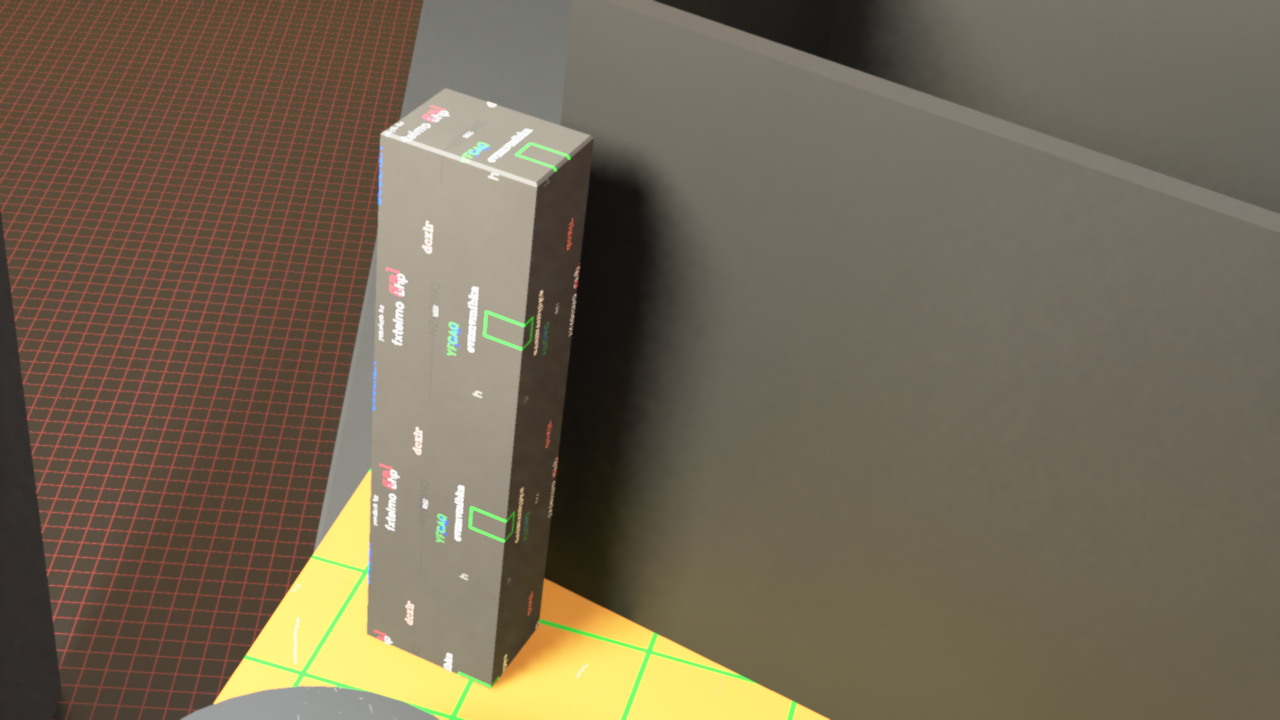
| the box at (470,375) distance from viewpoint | 47 cm. |
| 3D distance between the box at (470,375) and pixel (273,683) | 14 cm. |
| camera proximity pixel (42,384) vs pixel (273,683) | Pixel (273,683). |
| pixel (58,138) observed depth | 255 cm. |
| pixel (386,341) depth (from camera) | 48 cm. |
